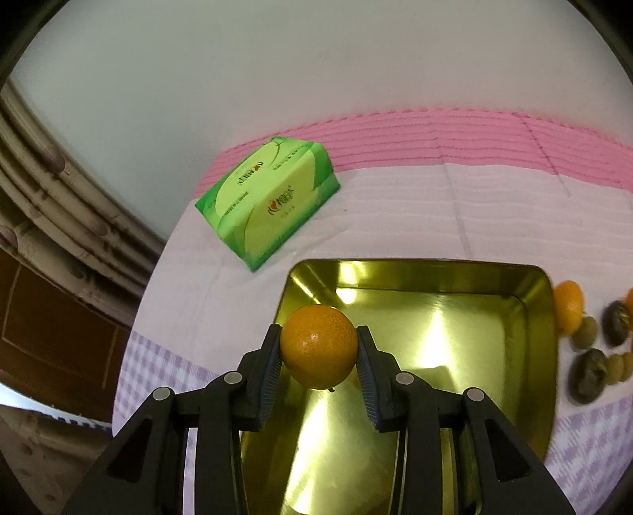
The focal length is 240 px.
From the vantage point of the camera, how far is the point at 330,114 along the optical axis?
0.410m

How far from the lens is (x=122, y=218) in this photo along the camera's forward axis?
0.595 meters

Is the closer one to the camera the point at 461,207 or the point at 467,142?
the point at 461,207

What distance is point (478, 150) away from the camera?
0.324 metres

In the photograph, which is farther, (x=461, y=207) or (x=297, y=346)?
(x=461, y=207)

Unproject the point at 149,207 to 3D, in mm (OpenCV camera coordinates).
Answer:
(-555, -200, 644)

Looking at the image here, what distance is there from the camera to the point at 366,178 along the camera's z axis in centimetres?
39.0

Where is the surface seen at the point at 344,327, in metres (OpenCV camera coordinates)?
(0.012, 0.025, 0.102)

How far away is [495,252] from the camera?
0.251m

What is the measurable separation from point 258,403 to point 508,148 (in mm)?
505

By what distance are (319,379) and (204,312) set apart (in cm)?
33.8

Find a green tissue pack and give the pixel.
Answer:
[269,202]

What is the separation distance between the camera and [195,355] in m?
0.337

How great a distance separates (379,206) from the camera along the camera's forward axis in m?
0.352

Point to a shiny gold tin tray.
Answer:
[495, 313]

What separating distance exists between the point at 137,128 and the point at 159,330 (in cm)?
46.8

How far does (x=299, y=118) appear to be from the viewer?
0.420 meters

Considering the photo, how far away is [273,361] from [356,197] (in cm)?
33.5

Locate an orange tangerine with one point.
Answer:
(319, 346)

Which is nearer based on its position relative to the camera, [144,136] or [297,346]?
[297,346]
